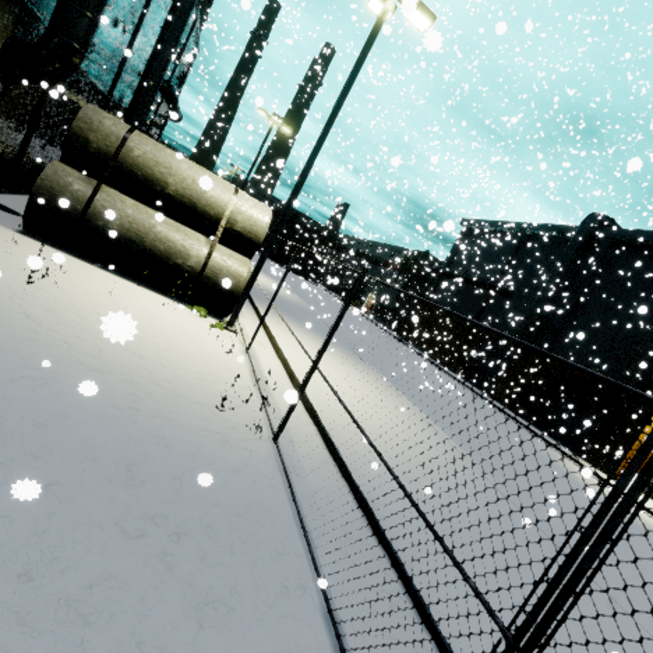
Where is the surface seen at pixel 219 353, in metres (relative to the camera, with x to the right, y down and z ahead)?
(-2.41, 0.68, 10.41)

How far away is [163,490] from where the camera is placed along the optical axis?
15.2ft

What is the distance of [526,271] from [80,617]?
1690 inches

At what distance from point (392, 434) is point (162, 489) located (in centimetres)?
671

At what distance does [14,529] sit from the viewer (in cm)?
337

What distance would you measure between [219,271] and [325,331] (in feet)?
33.2

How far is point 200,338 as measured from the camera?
427 inches

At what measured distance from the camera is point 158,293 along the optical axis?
13059 mm

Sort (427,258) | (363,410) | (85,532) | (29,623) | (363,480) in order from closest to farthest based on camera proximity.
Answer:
(29,623) → (85,532) → (363,480) → (363,410) → (427,258)

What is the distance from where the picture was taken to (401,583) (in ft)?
16.3

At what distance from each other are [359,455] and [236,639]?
16.0ft

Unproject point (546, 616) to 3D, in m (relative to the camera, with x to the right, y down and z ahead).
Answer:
(1.21, 1.59, 2.25)

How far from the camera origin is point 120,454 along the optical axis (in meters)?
4.89

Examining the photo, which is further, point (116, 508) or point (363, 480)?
point (363, 480)

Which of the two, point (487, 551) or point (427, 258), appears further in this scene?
point (427, 258)

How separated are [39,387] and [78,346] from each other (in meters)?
1.71

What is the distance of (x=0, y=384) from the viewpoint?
5107 mm

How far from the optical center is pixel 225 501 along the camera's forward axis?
4.93 m

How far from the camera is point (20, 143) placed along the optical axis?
52.5 feet

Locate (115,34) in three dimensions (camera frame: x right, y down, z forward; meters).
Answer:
(-8.81, -12.18, 20.57)

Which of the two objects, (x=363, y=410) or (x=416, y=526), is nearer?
(x=416, y=526)

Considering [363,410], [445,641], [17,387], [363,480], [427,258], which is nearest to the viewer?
[445,641]

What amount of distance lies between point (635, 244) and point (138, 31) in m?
33.2
